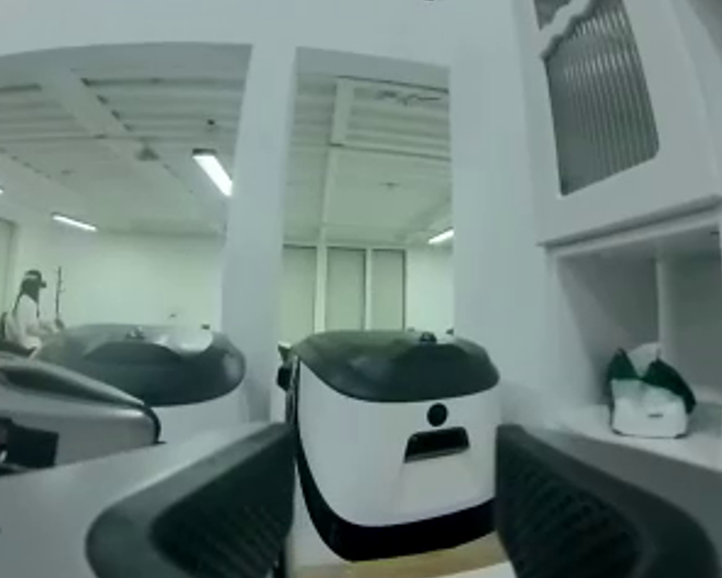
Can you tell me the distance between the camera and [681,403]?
0.329 meters

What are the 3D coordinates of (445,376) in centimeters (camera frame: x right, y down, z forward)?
(19.5, 20.9, 84.5)

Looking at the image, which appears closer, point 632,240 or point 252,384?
point 632,240

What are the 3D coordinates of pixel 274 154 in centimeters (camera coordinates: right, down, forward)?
(-37.7, -56.7, 148.7)

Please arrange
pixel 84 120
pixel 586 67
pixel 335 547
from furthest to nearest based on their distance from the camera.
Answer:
pixel 84 120
pixel 335 547
pixel 586 67

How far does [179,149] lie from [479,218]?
2.872m

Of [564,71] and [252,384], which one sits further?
[252,384]

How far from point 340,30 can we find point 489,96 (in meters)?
0.870

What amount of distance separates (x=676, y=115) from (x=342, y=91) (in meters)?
2.129

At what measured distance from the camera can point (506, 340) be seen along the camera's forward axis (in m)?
1.115

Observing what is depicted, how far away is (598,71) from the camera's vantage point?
0.360 metres

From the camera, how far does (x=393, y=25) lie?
157.7 cm

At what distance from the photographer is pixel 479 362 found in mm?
911

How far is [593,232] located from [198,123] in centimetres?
296.9

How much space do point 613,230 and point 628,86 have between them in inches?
6.74

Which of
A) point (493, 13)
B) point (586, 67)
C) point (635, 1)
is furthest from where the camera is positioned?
point (493, 13)

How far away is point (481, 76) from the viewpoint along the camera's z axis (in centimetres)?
125.5

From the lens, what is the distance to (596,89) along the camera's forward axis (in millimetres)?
370

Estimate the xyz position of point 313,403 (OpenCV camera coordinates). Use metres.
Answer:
(-0.116, 0.280, 0.884)

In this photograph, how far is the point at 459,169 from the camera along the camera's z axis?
150.8 centimetres

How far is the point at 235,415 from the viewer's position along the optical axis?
848 millimetres

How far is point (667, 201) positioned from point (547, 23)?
0.372 meters

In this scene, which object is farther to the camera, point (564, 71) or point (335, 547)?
point (335, 547)
